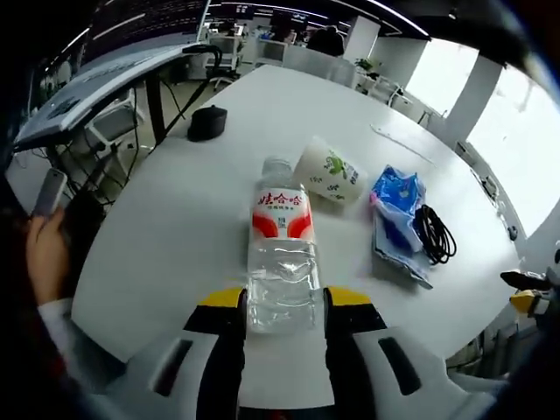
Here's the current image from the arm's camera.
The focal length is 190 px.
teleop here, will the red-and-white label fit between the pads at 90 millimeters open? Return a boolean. true
